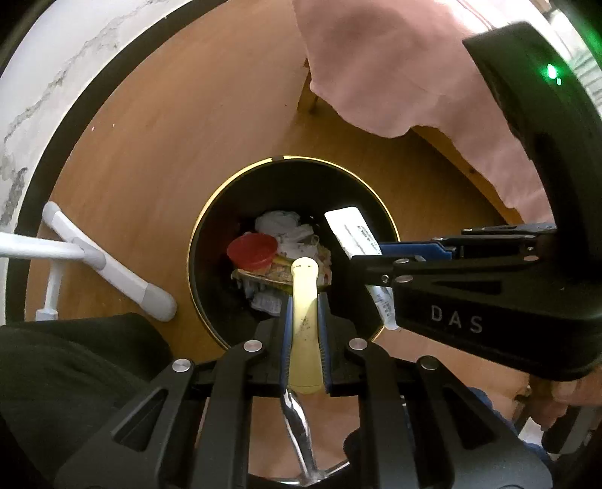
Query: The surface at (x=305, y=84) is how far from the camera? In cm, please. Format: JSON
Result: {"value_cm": 48.5}
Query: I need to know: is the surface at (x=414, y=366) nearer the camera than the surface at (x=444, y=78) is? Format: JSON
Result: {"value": true}
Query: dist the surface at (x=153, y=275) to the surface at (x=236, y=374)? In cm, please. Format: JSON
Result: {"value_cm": 46.5}
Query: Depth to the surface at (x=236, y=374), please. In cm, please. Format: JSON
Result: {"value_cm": 6.4}
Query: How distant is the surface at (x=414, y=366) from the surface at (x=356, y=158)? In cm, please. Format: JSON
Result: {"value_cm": 54.9}
